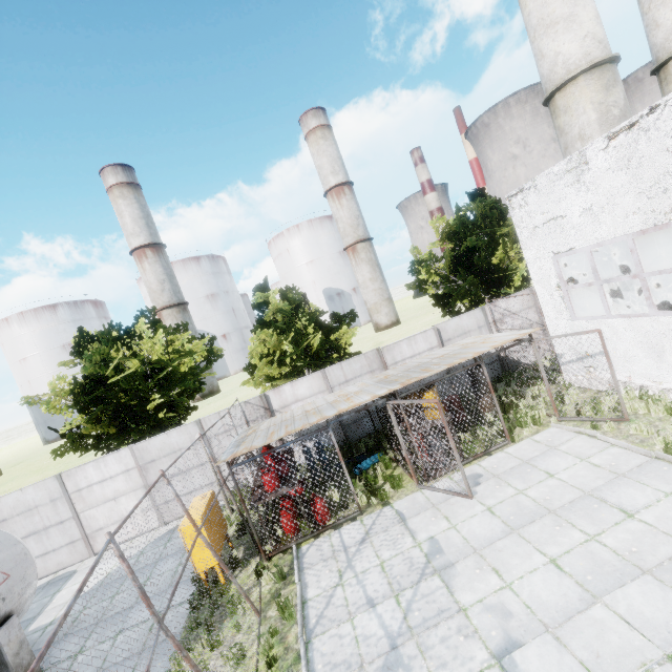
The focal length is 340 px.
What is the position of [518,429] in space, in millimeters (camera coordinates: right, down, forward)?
(6311, 3256, 11641)

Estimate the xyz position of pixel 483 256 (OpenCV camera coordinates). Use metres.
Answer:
(8.14, -4.37, 18.53)

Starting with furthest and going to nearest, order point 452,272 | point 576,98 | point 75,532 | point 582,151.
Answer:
point 452,272, point 576,98, point 75,532, point 582,151

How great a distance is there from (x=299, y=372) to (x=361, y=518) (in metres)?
8.84

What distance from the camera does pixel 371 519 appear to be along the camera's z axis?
977 cm

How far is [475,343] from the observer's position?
1251 centimetres

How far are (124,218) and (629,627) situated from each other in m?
69.0

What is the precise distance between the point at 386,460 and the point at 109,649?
9.24 metres

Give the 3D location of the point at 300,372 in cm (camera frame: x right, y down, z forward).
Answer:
(-182, 188, 1742)

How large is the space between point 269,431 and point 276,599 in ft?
14.3

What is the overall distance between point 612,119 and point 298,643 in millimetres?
21765

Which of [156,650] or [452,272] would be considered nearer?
[156,650]

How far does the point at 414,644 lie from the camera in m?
5.93

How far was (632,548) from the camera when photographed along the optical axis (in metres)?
6.19

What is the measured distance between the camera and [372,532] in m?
9.17

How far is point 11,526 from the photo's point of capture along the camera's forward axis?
13438mm

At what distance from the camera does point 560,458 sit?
938cm

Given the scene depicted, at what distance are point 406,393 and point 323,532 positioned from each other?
4806 millimetres

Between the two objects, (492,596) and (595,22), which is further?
(595,22)

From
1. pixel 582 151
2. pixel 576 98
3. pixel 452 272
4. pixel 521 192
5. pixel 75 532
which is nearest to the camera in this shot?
pixel 582 151

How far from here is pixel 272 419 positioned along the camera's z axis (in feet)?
42.6

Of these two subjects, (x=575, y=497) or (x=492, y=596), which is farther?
(x=575, y=497)

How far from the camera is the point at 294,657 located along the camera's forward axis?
6.48m
